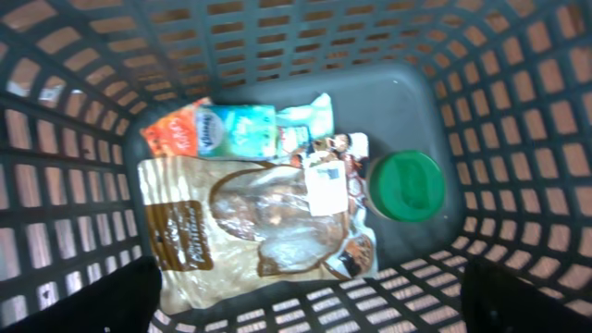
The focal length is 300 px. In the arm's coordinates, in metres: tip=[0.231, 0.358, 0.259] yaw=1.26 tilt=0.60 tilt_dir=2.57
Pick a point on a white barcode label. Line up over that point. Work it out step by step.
White barcode label: pixel (326, 175)
Going straight down, the gripper lands at: (259, 226)
Offset right in the image ≈ 0.063 m
Offset up in the image ≈ 0.051 m
Image right, in the arm's axes = (cos(yaw), sin(yaw)) = (cos(1.26), sin(1.26)) = (0.306, 0.952)
Image up, in the arm's axes = (-sin(yaw), cos(yaw)) = (-0.952, 0.306)
Move = offset right × image right + offset up × image up = 0.063 × (0.306, 0.952) + 0.051 × (-0.952, 0.306) = (-0.029, 0.076) m
Goal = tip + move = (0.231, 0.358) + (-0.029, 0.076) = (0.202, 0.434) m
Distance to move = √((-0.029)² + 0.076²) = 0.081 m
Lined up before the move (within 0.02 m)? 0.081 ≥ 0.02, so no
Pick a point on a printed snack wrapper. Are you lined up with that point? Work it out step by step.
Printed snack wrapper: pixel (239, 237)
Going straight down, the gripper lands at: (259, 226)
Offset right in the image ≈ -0.019 m
Offset up in the image ≈ -0.010 m
Image right, in the arm's axes = (cos(yaw), sin(yaw)) = (cos(1.26), sin(1.26)) = (0.306, 0.952)
Image up, in the arm's axes = (-sin(yaw), cos(yaw)) = (-0.952, 0.306)
Move = offset right × image right + offset up × image up = -0.019 × (0.306, 0.952) + (-0.010) × (-0.952, 0.306) = (0.004, -0.021) m
Goal = tip + move = (0.231, 0.358) + (0.004, -0.021) = (0.235, 0.337) m
Distance to move = √(0.004² + (-0.021)²) = 0.021 m
Lined up (within 0.02 m)? 0.021 ≥ 0.02, so no
